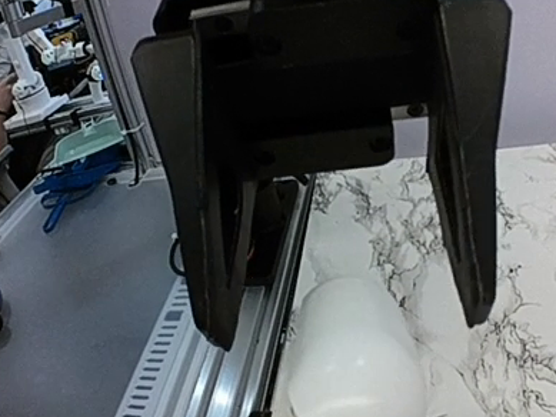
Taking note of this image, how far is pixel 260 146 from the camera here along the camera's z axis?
16.3 centimetres

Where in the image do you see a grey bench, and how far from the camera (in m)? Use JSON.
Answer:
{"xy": [45, 416], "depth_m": 0.413}

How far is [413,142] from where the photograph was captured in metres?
0.691

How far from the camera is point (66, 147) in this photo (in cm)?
88.4

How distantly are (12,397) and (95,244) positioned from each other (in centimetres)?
25.9

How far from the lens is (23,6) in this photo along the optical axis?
784 mm

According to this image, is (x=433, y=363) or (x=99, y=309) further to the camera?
(x=99, y=309)

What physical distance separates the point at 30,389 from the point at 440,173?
47.3 centimetres

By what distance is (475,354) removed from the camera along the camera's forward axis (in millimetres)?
368

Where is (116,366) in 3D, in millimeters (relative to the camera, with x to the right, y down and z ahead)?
(-161, 155, 454)

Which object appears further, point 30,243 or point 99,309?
point 30,243

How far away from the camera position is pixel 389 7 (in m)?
0.119

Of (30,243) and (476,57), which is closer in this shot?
(476,57)

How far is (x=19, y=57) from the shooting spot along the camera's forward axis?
1.164 meters

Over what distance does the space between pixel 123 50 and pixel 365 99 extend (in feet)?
2.173

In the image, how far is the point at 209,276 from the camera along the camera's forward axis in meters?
0.108

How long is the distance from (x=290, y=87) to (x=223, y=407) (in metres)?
0.314

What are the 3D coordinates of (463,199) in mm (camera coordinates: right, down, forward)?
(41, -2, 103)
